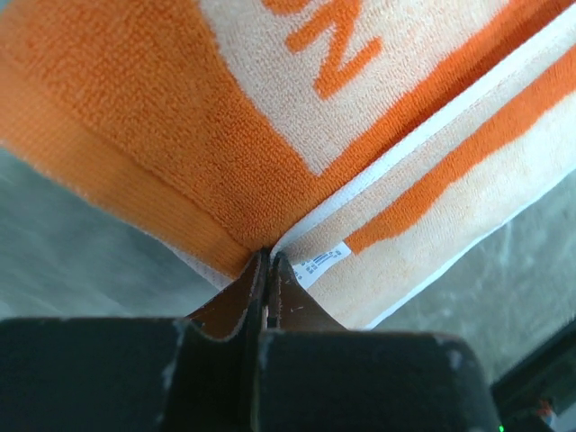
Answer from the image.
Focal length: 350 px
Not the pixel distance, the real one: how far is the surface at (102, 301) from the surface at (528, 272)? Use mm. Close to 249 millimeters.
Not the pixel distance, the real one: how far is the surface at (329, 175) from the surface at (109, 68)? Use mm. Close to 85 millimeters.
Not the pixel distance, the real one: how far is the surface at (472, 92) from the surface at (544, 386)? Use mm. Close to 277 millimeters.
What is the distance between the camera and the surface at (109, 68)? Use mm. I'd estimate 103 millimeters.
Is the separation between the surface at (472, 92) and the camera under 60 millimeters? Write 1 for yes and 0 for no. 0
what is distance of the surface at (544, 386) to the camera
Use mm. I'd say 289 millimeters.
Order the surface at (528, 272) and the surface at (202, 295) by distance to the camera: which is closest? It's the surface at (202, 295).
Tell me the distance between the camera and the surface at (329, 175). Use mm. Around 143 millimeters.
